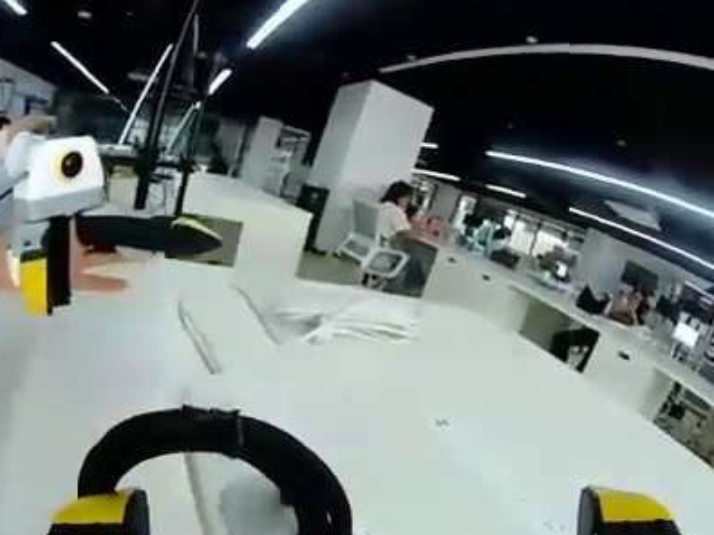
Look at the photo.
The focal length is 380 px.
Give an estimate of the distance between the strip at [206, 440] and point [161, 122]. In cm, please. About 103.7 cm apart.
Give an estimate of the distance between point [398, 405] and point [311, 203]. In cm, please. About 454.9 cm apart.
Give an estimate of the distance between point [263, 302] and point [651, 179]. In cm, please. About 480.4 cm apart.
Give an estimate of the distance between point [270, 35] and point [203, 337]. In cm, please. About 491.9 cm apart.
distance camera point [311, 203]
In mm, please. Looks like 4793 mm.
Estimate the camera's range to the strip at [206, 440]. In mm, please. Its depth is about 96 mm.
